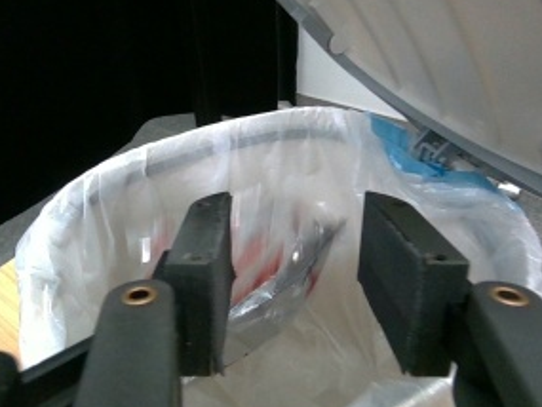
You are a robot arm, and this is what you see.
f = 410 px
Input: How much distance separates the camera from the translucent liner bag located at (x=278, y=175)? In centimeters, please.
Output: Around 28.3 centimeters.
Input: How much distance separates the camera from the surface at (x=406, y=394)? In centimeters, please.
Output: Around 12.5 centimeters.
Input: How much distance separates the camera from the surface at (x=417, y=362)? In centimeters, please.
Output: Around 7.9 centimeters.
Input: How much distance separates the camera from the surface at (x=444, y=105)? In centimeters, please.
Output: Around 18.7 centimeters.
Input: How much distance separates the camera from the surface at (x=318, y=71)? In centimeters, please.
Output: Around 167.4 centimeters.
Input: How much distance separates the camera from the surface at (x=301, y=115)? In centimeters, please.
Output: Around 25.9 centimeters.
